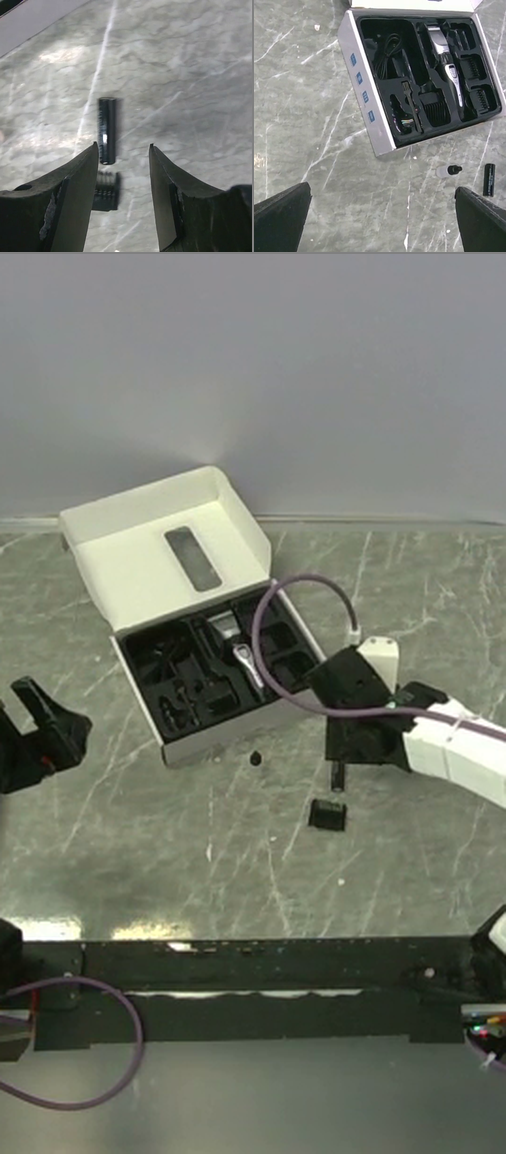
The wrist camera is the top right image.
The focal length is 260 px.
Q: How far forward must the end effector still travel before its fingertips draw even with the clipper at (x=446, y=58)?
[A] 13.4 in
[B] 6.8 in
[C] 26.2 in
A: A
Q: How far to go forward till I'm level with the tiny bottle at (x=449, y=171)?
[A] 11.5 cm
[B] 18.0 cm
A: B
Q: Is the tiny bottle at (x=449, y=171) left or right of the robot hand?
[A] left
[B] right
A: B
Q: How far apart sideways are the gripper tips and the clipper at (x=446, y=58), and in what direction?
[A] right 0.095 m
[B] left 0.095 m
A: A
